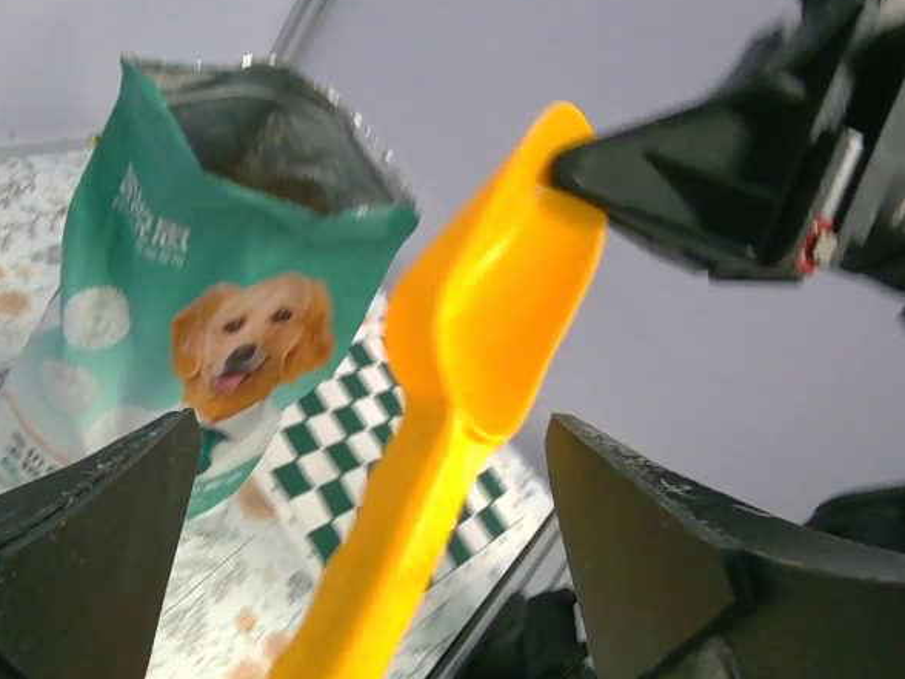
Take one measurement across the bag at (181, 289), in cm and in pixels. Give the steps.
Actual span ≈ 18.0 cm
Edge pixels: (63, 244), (343, 352)
Span in pixels = √((343 − 63)² + (352 − 244)²) = 300 px
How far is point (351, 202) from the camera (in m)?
0.405
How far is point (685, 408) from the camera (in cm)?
79.8
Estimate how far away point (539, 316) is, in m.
0.223
